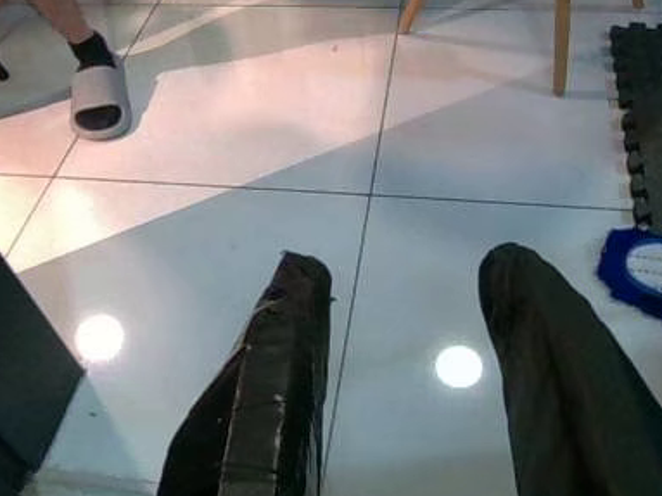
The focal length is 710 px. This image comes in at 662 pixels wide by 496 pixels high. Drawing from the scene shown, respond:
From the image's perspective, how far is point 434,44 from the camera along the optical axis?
1.337 meters

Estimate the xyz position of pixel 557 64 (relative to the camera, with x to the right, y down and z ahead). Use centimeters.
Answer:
(39.1, -31.5, 120.1)

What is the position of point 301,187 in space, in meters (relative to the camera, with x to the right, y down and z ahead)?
(-0.045, -0.096, 1.125)

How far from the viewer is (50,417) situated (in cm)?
86.9

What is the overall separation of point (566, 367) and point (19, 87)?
143.8cm

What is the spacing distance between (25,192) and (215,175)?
1.027 feet

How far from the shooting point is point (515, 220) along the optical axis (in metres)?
1.050

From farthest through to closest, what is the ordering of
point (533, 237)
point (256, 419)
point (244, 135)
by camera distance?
point (244, 135)
point (533, 237)
point (256, 419)

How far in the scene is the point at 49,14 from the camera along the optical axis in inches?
46.46

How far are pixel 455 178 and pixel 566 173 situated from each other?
173mm

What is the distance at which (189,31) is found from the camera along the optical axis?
1413 millimetres

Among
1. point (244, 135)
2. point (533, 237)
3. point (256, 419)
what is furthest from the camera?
point (244, 135)

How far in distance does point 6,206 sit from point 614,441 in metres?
1.208

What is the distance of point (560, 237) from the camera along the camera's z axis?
40.38 inches

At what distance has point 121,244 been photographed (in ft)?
3.525

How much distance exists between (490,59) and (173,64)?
0.600m

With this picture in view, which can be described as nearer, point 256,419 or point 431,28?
point 256,419

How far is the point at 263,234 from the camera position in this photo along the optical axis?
1.071 metres

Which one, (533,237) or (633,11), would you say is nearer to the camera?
(533,237)

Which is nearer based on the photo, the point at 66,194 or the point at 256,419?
the point at 256,419

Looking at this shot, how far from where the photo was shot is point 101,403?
2.991 feet

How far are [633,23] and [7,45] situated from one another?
124.6cm

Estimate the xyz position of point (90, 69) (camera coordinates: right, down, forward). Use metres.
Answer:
(-0.425, -0.316, 1.243)
